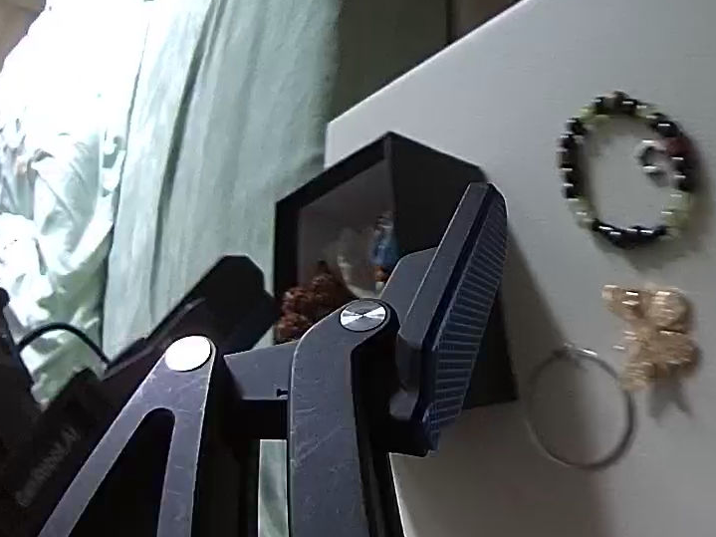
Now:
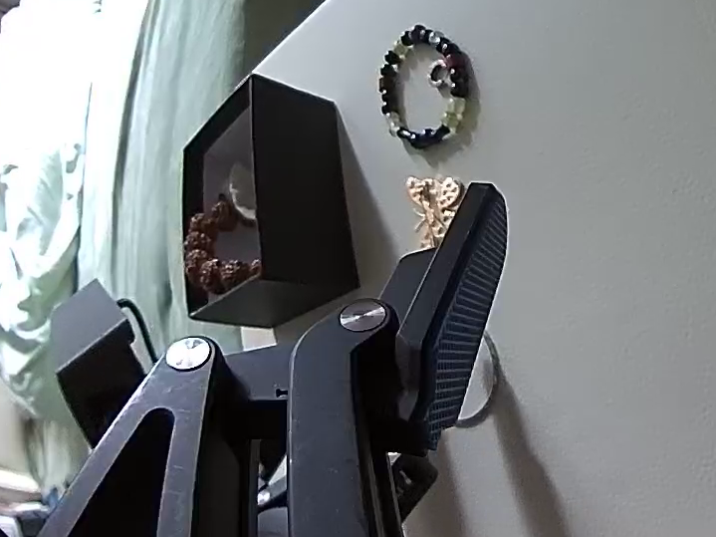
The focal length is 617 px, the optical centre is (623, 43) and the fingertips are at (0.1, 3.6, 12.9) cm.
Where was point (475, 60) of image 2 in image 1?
[706, 145]
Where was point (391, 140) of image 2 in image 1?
[577, 232]
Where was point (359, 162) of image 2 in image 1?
[524, 252]
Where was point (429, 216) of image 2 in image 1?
[639, 334]
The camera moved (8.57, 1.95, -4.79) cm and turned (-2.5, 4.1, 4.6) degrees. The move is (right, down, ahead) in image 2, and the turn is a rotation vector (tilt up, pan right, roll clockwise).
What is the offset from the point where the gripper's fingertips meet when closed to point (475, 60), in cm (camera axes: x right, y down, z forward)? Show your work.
In image 1: (706, 145)
Lens distortion: small
Corrected for the turn = (706, 145) rotated by (2.5, -4.1, -4.6) degrees = (668, 112)
Shift in x = 668 - 475 = 193 px
Pixels from centre = 668 - 623 = 45 px
Depth = (focal length * move right - pixels from centre * move ahead) / shift = (617 * 8.57 - 45 * (-4.79)) / 193 = (5287.69 - (-215.55)) / 193 = 5503.24 / 193 = 28.5 cm
Right of the camera ~ -7.0 cm
Down from the camera ~ 0.8 cm
Offset = (right, down, depth) - fingertips = (-7.0, 0.8, 28.5) - (0.1, 3.6, 12.9) = (-7.1, -2.8, 15.6) cm
If I closed now, would that point be between the fingertips? no
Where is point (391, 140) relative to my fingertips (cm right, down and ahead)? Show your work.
In image 1: (577, 232)
Lens distortion: too large to triangulate
Depth ~ 29.3 cm
Right of the camera ~ -11.7 cm
Down from the camera ~ 4.9 cm
Offset = (right, down, depth) - fingertips = (-11.7, 4.9, 29.3) - (0.1, 3.6, 12.9) = (-11.8, 1.3, 16.4) cm
If I closed now, would that point be between the fingertips? no
